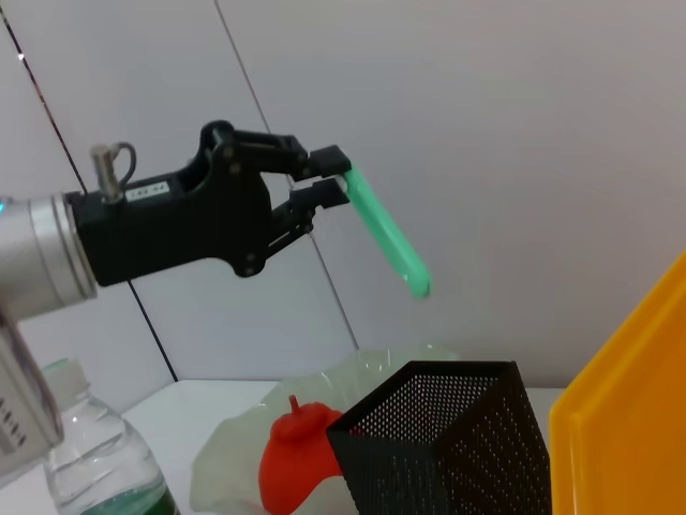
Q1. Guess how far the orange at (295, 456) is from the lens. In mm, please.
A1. 438

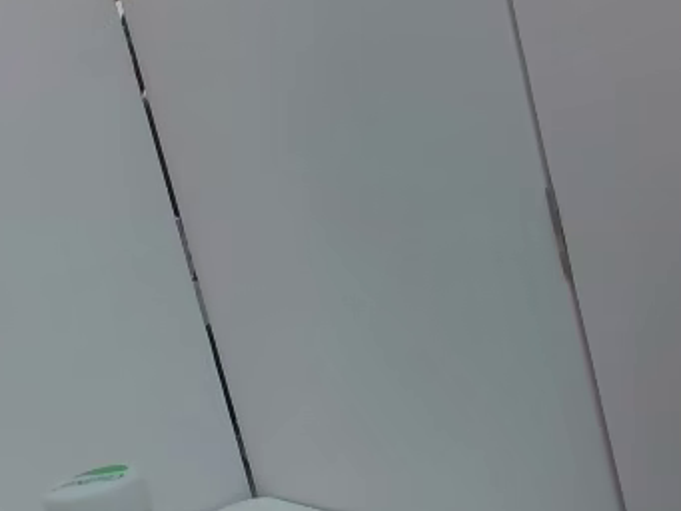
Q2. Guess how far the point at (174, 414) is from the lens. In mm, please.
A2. 925

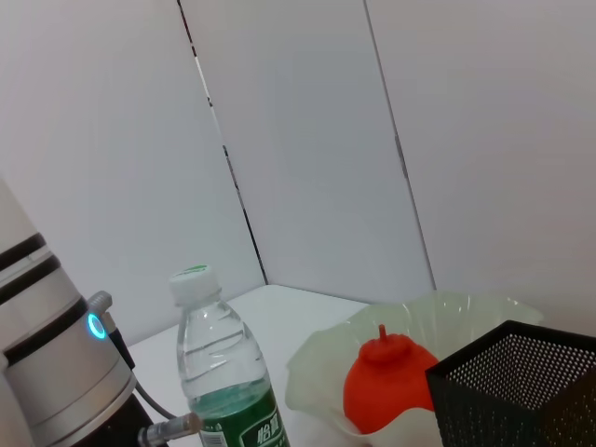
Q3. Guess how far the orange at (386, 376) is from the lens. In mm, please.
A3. 431

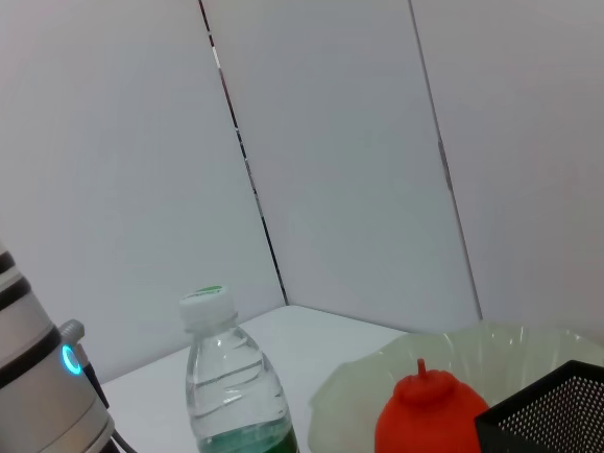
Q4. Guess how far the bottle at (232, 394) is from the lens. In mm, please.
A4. 377

